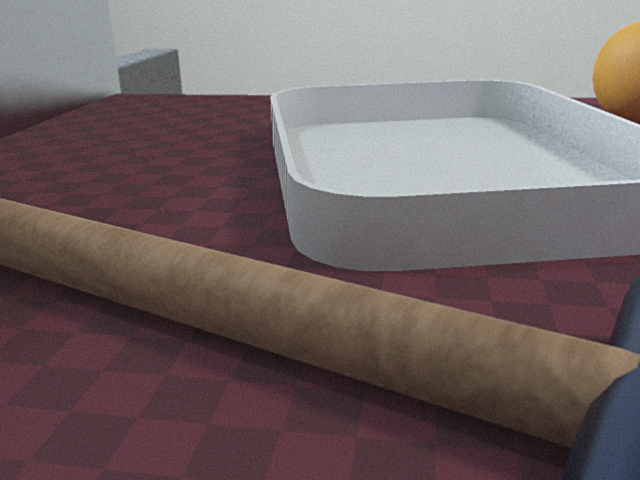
<question>Please tell me whether point column 390, row 48 or the tray @ column 454, row 155 is farther from the camera.
A: point column 390, row 48 B: the tray @ column 454, row 155</question>
<answer>A</answer>
<question>What's the z-distance of point column 352, row 319 from the camera?
A: 281 millimeters B: 167 millimeters C: 59 millimeters D: 99 millimeters</question>
<answer>B</answer>
<question>How far is point column 524, row 101 from me, looking through this camera?
A: 175 millimeters B: 281 millimeters C: 109 millimeters D: 451 millimeters</question>
<answer>D</answer>
<question>Which has the larger depth value, point column 446, row 201 or point column 567, row 362?
A: point column 567, row 362 B: point column 446, row 201</question>
<answer>B</answer>
<question>Tell me which of point column 585, row 228 and point column 95, row 369 is more distant from the lens.
A: point column 585, row 228 B: point column 95, row 369</question>
<answer>A</answer>
<question>Give me the direct distance from point column 446, row 201 to the tray @ column 454, row 155.
A: 89 millimeters B: 264 millimeters C: 154 millimeters D: 52 millimeters</question>
<answer>C</answer>
